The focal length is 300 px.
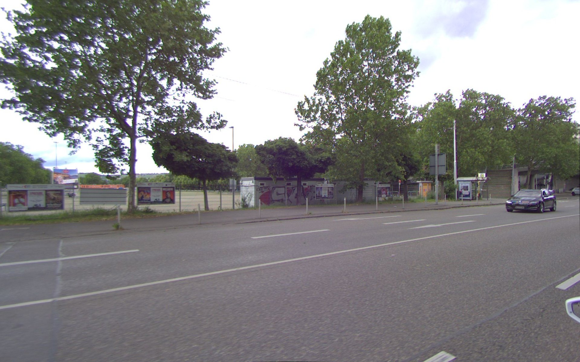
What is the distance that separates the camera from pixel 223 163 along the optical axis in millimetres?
17495

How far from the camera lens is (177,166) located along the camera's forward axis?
16.2 m

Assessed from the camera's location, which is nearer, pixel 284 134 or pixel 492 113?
pixel 284 134

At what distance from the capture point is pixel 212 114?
16.2 metres

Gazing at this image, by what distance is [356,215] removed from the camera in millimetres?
15013

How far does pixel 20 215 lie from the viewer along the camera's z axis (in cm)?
1329

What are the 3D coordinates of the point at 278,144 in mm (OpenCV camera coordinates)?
(-878, -2343, 18535)

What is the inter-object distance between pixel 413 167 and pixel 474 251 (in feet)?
73.8

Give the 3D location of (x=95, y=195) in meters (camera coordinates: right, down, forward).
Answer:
(-9.87, 0.60, 14.94)

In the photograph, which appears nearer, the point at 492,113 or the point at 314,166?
the point at 314,166

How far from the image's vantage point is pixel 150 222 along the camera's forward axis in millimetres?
12466

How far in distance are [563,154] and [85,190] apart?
6420cm

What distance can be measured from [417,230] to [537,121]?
58.3 m

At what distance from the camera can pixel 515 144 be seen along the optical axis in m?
52.7

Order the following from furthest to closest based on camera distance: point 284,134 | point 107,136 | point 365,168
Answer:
point 365,168, point 284,134, point 107,136

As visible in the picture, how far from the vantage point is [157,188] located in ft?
54.5

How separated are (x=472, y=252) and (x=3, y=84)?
16499 millimetres

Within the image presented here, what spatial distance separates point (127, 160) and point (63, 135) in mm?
4205

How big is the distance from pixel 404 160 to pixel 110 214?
76.2 ft

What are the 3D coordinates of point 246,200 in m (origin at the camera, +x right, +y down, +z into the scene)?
(-3.02, 1.10, 19.79)

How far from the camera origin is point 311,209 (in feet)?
55.4

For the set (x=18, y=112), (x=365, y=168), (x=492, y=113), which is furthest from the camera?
(x=492, y=113)

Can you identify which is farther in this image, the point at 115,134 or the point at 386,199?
the point at 386,199
